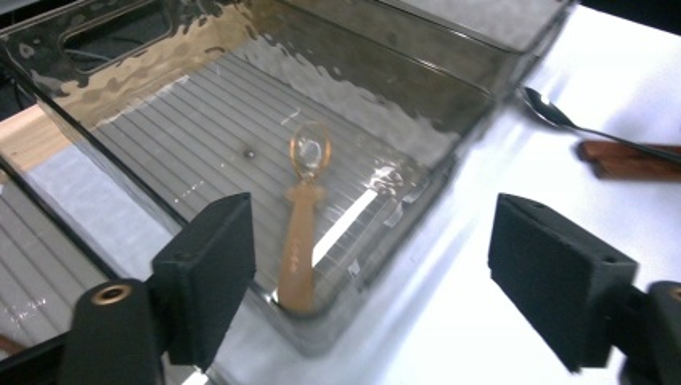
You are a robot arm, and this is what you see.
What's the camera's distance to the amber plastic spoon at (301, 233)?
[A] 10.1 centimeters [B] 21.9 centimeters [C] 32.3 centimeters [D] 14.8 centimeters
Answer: [B] 21.9 centimeters
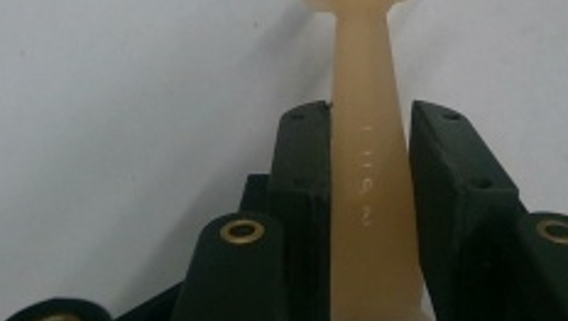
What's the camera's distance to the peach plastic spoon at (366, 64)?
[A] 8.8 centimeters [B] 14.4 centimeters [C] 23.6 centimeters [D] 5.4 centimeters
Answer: [A] 8.8 centimeters
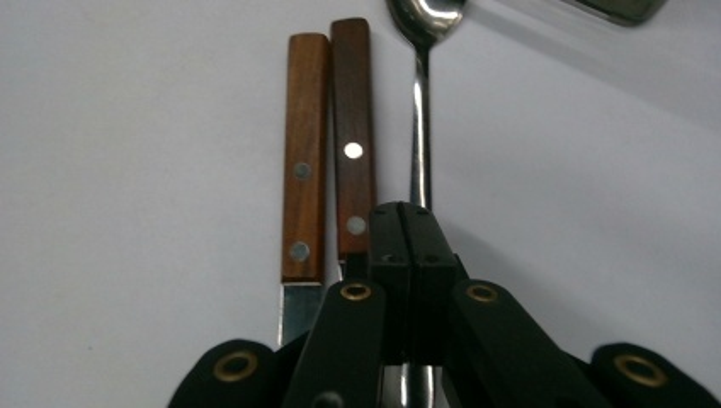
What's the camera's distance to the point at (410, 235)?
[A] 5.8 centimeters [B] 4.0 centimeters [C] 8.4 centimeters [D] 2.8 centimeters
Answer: [C] 8.4 centimeters
